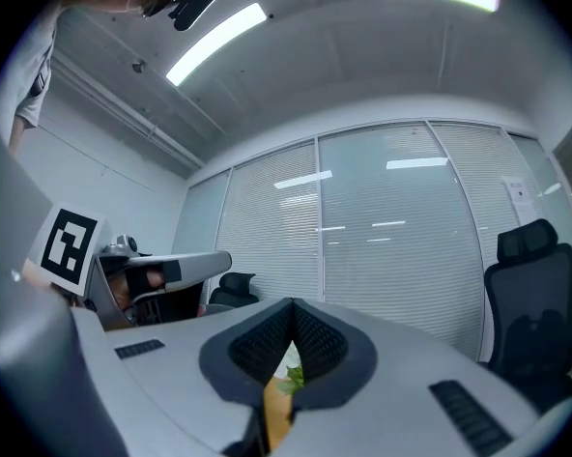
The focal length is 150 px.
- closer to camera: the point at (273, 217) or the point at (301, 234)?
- The point at (301, 234)
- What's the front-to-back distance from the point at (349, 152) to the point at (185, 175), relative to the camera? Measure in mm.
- About 1249 millimeters
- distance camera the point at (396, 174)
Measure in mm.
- About 826 millimeters
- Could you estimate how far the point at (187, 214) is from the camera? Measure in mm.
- About 1927 millimeters
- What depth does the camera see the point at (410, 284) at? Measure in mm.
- About 630 millimeters
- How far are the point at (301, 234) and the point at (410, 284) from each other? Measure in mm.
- About 758 millimeters
